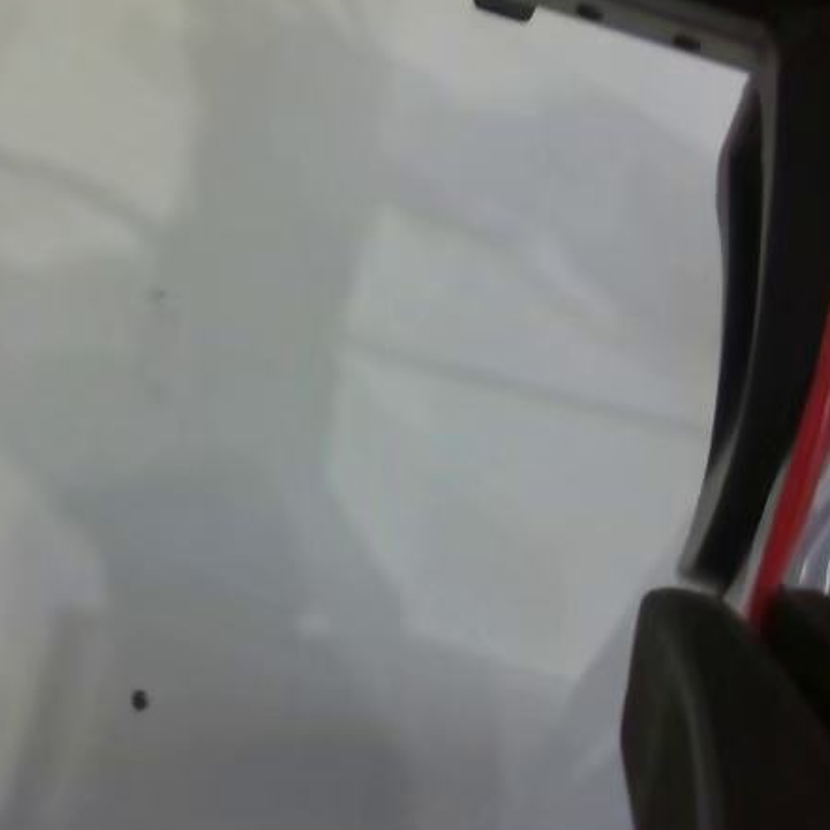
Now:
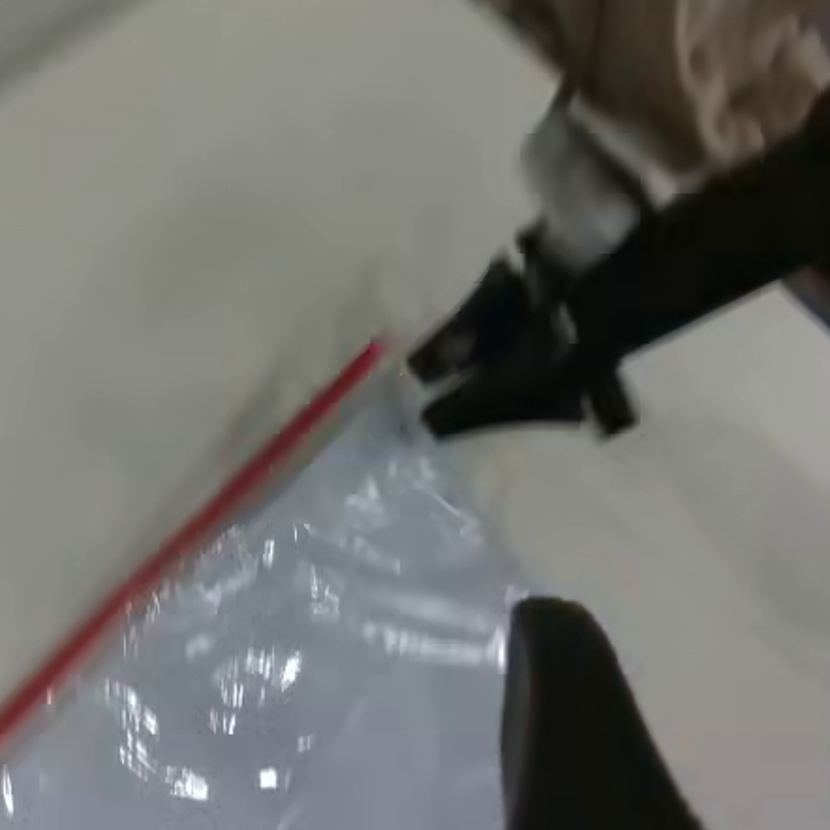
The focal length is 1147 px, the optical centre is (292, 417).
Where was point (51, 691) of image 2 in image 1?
out of view
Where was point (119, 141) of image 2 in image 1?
out of view
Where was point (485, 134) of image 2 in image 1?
out of view
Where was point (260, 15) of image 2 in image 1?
out of view
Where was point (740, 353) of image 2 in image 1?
out of view
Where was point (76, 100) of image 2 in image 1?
out of view
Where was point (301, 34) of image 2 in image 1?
out of view
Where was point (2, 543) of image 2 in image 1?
out of view
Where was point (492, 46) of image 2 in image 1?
out of view
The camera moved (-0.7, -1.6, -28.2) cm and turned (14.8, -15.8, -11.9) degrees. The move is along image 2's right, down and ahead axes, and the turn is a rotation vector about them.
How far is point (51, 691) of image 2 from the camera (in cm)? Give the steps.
In image 1: out of view, so can't triangulate
Estimated depth ≈ 47.2 cm
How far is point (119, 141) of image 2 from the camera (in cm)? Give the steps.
In image 1: out of view, so can't triangulate
Estimated depth ≈ 60.5 cm
